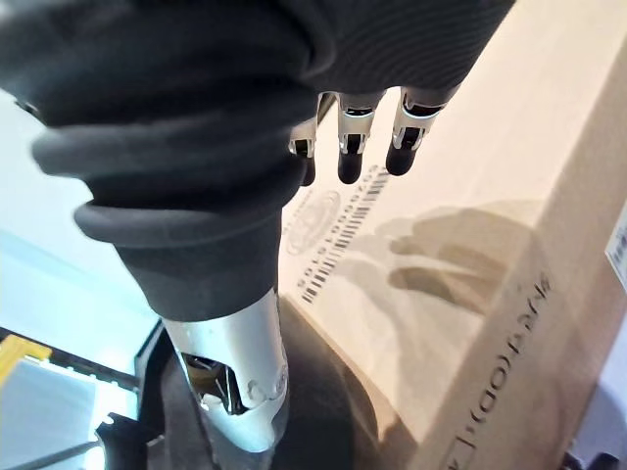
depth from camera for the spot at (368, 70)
67mm
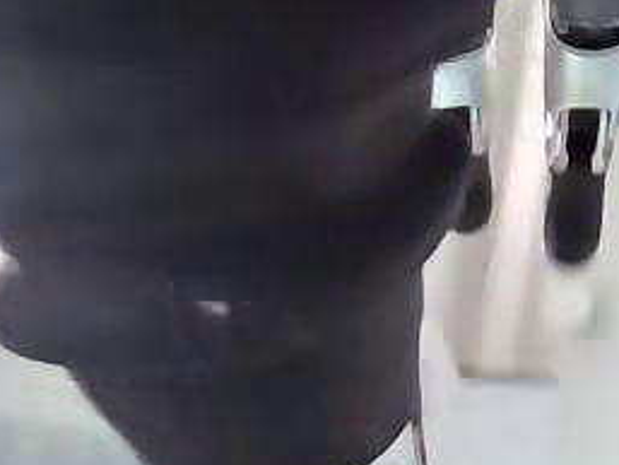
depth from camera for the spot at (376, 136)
68mm
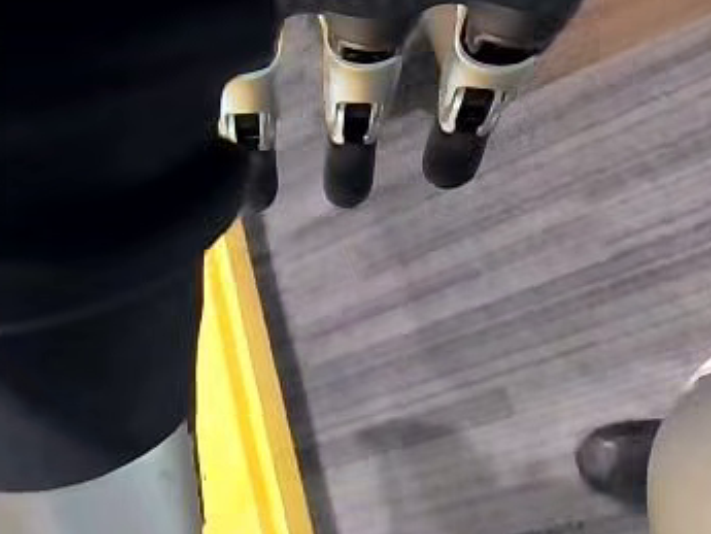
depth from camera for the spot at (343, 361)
669mm
